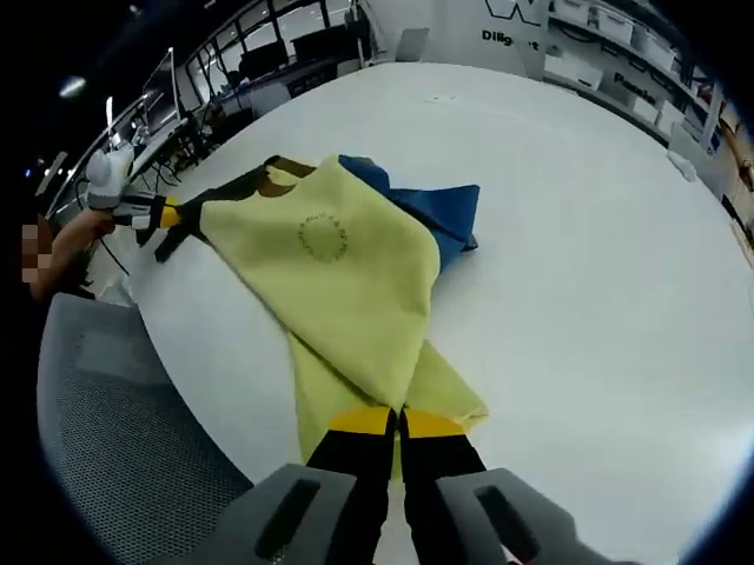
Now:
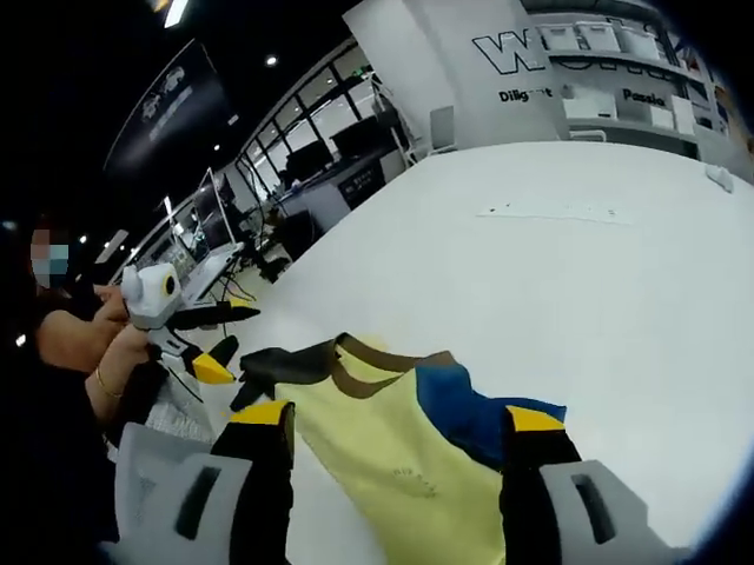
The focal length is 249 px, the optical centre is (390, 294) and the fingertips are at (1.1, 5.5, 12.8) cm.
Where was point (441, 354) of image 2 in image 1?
[363, 159]
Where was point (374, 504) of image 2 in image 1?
[281, 291]
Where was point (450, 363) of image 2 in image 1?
[372, 165]
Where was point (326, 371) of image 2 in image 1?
[254, 187]
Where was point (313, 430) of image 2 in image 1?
[231, 224]
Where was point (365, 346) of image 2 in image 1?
[295, 163]
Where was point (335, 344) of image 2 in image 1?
[265, 166]
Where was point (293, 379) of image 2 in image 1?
[222, 198]
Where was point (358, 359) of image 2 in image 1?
[286, 172]
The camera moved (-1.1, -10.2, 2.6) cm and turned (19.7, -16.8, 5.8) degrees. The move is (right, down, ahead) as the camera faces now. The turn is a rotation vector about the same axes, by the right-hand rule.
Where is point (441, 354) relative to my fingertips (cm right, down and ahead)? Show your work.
Same point in image 1: (363, 159)
Lens distortion: too large to triangulate
Depth ≈ 21.9 cm
Right of the camera ≈ 4.6 cm
Down from the camera ≈ 5.5 cm
Offset = (right, down, depth) - fingertips = (4.6, 5.5, 21.9) - (1.1, 5.5, 12.8) = (3.5, 0.0, 9.1) cm
Between the fingers? no
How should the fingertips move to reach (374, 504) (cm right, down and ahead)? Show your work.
Same point in image 1: (281, 291)
Lens distortion: too large to triangulate
Depth ≈ 15.0 cm
Right of the camera ≈ -1.3 cm
Down from the camera ≈ 17.3 cm
Offset = (right, down, depth) - fingertips = (-1.3, 17.3, 15.0) - (1.1, 5.5, 12.8) = (-2.4, 11.8, 2.2) cm
Between the fingers? no
